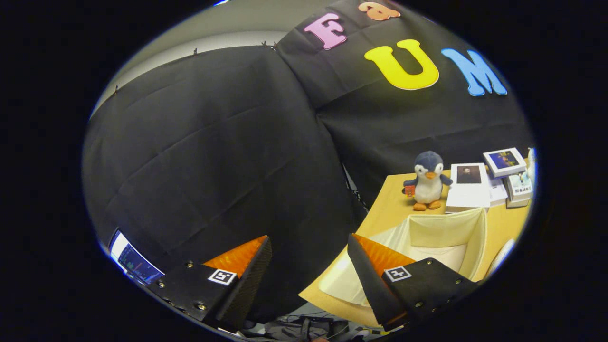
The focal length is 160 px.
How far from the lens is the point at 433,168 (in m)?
0.368

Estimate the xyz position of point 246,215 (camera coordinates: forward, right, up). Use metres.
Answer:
(0.632, -0.272, -0.194)

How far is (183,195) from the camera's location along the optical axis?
0.457 meters

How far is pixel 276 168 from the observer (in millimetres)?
745

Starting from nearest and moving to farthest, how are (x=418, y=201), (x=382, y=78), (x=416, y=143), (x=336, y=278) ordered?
1. (x=336, y=278)
2. (x=418, y=201)
3. (x=382, y=78)
4. (x=416, y=143)

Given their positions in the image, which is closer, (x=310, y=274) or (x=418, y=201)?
(x=418, y=201)

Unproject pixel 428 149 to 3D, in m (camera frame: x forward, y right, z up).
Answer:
(0.634, 0.637, 0.165)

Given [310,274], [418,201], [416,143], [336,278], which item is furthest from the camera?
[310,274]

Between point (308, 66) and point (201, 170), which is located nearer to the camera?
point (201, 170)

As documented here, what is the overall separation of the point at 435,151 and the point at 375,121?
0.384 meters

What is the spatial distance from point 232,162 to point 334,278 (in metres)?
0.636

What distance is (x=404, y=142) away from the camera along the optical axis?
716mm

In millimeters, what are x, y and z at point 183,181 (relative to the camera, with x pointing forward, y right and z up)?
(461, -482, -20)

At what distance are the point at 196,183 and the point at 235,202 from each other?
0.626 feet

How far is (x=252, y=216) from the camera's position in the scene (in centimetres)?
65.0

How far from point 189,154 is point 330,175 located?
2.594 ft

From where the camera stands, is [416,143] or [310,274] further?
[310,274]

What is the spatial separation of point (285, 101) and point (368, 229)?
84.2 centimetres

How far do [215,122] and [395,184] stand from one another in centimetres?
89.9

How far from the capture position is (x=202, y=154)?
51.7 cm

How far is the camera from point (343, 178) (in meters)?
1.041

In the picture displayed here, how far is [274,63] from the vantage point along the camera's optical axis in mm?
728

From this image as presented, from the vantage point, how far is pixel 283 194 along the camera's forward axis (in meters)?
0.770
